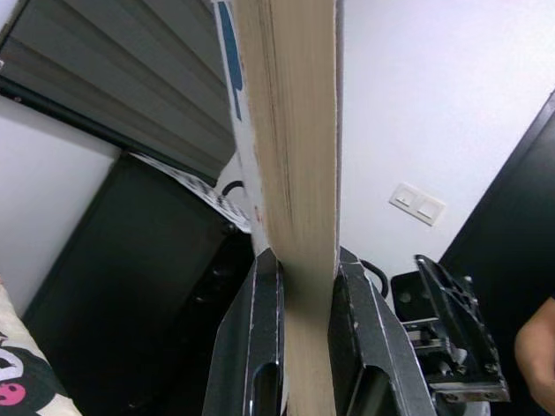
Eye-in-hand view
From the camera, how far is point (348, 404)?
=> 0.069m.
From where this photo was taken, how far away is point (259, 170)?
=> 0.081m.
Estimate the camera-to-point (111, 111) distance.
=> 0.926m.
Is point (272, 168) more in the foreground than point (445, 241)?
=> Yes.
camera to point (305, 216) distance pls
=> 0.080m.
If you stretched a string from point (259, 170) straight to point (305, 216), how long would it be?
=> 0.015m.
